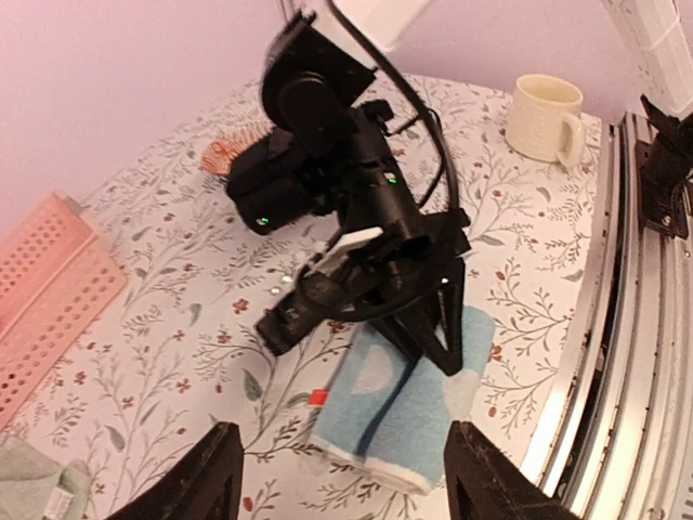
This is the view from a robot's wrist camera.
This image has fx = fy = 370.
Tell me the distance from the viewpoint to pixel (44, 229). 415 mm
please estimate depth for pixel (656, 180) 341 mm
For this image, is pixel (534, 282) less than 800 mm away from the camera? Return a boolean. True
